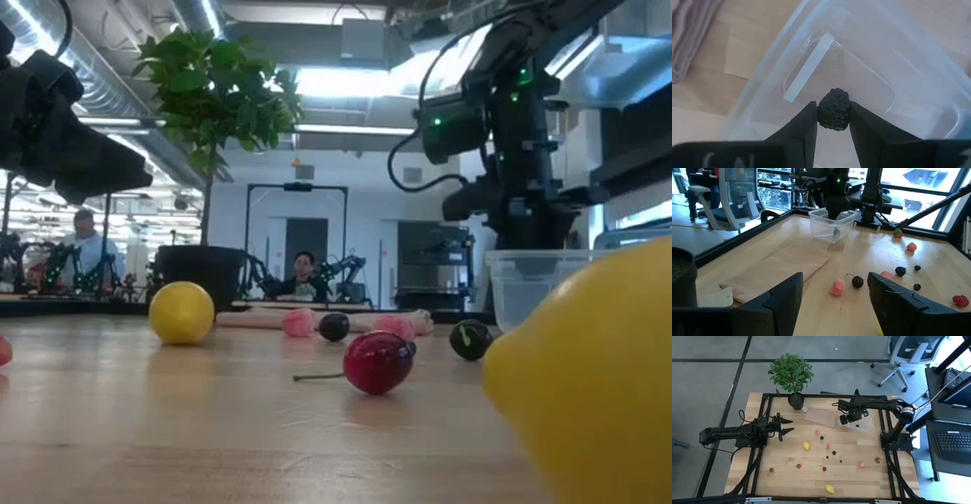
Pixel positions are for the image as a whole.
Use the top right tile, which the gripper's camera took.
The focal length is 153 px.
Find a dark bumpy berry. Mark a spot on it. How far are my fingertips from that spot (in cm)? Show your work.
Where the fingertips would meet: at (836, 110), depth ≈ 10.9 cm
Dark bumpy berry: at (834, 110), depth ≈ 9.3 cm
Forward = object depth - fingertip depth = 9.3 - 10.9 = -1.6 cm
Right of the fingertips ≈ -0.3 cm
Down from the fingertips ≈ -0.2 cm
Straight-line distance = sqrt(forward^2 + right^2 + down^2) = sqrt((-1.6)^2 + (-0.3)^2 + (-0.2)^2) = 1.6 cm
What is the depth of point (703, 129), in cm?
16.5
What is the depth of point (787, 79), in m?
0.16
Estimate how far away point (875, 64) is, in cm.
16.7
